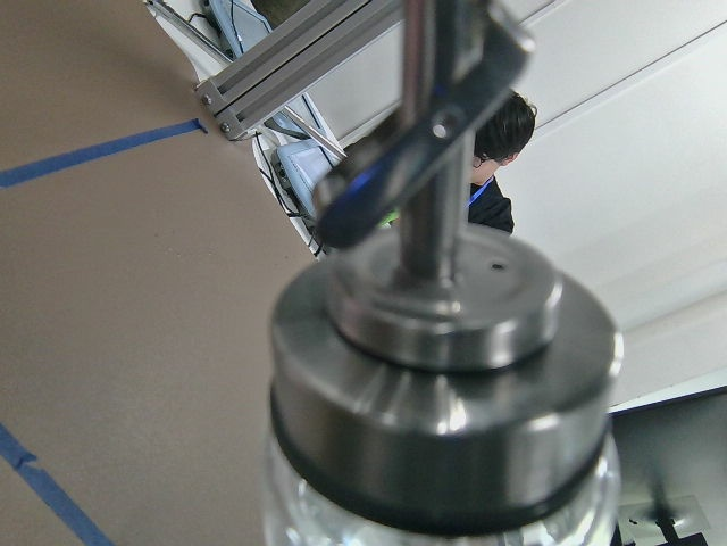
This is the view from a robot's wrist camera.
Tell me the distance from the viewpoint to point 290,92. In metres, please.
0.527 m
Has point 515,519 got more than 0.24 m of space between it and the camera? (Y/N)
N
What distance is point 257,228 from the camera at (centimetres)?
53.7 cm
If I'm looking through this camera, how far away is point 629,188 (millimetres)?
2339 mm
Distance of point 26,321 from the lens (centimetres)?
28.2 cm
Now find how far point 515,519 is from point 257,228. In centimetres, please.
44.0 cm
